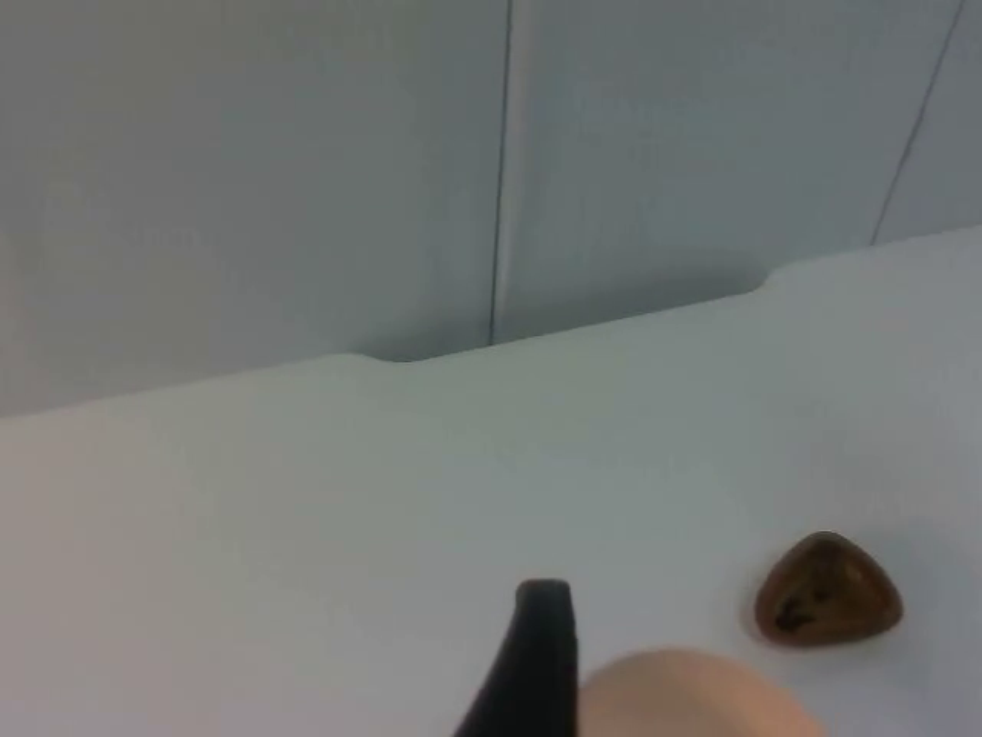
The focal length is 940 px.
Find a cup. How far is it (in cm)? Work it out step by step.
Pixel: (829, 590)
Endpoints: (755, 599), (890, 580)
Apparent span = √((890 − 755)² + (599 − 580)²) = 136 px
True span ≈ 8.4 cm
Depth = focal length × true span ÷ apparent span = 940 × 8.4 ÷ 136 = 58.1 cm
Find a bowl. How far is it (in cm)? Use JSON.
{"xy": [689, 700], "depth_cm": 48.8}
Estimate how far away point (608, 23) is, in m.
0.636
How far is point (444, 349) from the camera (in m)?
0.788
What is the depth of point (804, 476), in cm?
68.2
